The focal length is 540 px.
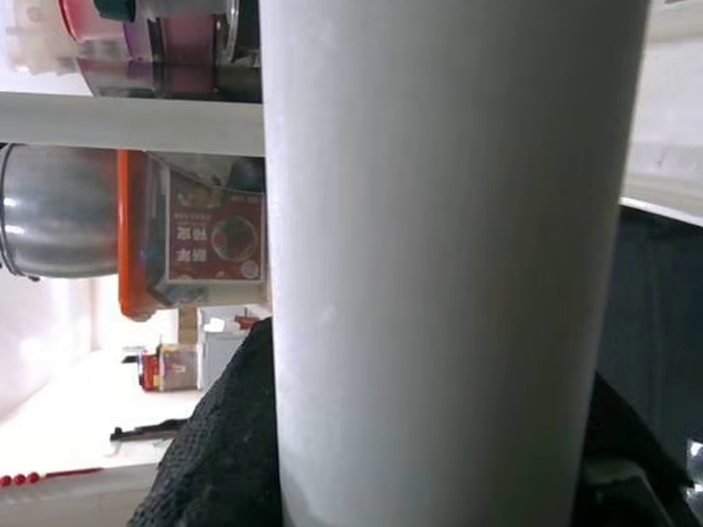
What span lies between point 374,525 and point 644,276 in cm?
16.9

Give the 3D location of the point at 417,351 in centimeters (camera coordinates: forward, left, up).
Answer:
(5.2, -0.6, -0.9)

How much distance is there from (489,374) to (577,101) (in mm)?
27

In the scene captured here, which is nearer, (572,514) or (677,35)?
(572,514)

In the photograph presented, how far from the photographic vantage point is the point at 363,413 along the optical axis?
0.05 m

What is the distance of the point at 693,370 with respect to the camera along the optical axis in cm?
16.8

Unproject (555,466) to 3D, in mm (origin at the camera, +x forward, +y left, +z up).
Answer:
(56, -22, -22)

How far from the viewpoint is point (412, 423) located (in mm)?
52

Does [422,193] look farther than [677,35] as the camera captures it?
No

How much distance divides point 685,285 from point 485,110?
159 millimetres

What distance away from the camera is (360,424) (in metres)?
0.05

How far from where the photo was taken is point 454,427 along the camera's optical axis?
0.05 metres

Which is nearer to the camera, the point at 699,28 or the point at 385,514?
the point at 385,514

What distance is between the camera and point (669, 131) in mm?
185

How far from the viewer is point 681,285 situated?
17.4 centimetres

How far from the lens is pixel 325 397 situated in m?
0.05

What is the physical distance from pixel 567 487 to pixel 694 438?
0.14 metres

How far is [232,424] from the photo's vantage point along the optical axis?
6.3cm

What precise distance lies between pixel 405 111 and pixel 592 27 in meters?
0.02

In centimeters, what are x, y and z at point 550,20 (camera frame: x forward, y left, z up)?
(4.6, -1.7, 2.0)
